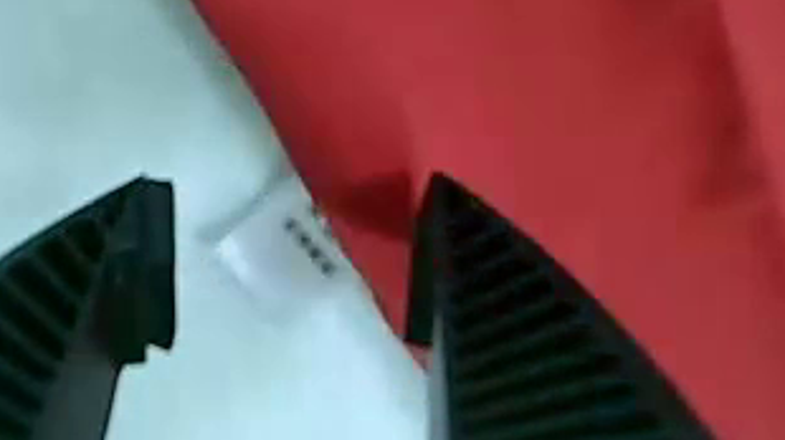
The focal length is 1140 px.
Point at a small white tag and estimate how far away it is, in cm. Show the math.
Pixel: (284, 256)
Endpoints: (251, 207), (313, 300)
Size in pixels = √((313 - 251)² + (300 - 207)²) = 112 px
Actual size ≈ 1.4 cm
Distance from the camera = focal length · actual size / size in pixels = 1140 · 1.4 / 112 = 14.2 cm
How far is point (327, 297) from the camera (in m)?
0.142
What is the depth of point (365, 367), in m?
0.144
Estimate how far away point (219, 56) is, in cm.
13.4
